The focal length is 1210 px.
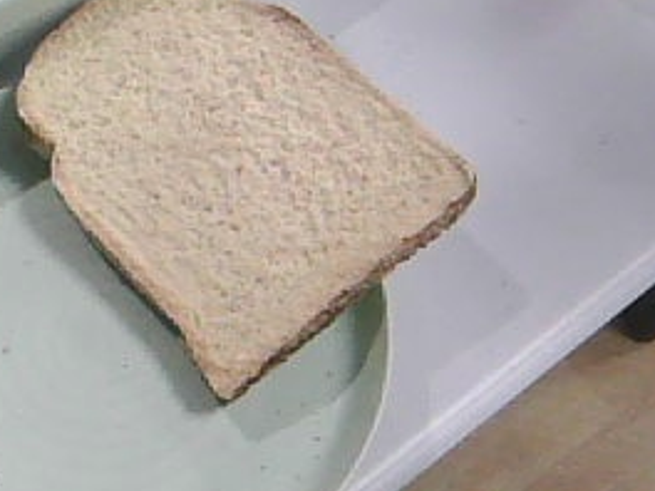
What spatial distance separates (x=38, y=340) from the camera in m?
0.39

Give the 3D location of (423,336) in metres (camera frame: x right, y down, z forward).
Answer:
(0.032, 0.031, 0.415)

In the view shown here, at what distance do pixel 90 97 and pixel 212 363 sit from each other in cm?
9.9

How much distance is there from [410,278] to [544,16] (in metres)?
0.13

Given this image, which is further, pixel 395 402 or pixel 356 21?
pixel 356 21

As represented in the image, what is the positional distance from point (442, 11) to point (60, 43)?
15.6cm

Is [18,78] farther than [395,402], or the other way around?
[18,78]

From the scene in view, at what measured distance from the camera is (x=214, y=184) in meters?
0.40

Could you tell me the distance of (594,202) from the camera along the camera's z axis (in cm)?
44.9

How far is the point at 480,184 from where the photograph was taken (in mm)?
447

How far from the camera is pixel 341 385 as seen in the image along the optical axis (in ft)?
1.29

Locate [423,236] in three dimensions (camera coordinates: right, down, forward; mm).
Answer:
(30, -3, 392)

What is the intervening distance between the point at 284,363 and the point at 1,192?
11.4 cm

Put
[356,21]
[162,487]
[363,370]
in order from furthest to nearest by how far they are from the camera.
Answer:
1. [356,21]
2. [363,370]
3. [162,487]

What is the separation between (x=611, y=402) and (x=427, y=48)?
2.799ft

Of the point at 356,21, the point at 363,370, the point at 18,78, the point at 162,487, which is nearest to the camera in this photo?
the point at 162,487

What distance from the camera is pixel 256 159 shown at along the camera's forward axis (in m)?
0.40

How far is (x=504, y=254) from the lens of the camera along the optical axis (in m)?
0.43

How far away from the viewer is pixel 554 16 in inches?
19.22

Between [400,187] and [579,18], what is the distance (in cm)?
13.6

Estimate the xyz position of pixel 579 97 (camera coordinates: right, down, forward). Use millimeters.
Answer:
(93, -54, 470)

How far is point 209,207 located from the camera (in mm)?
393
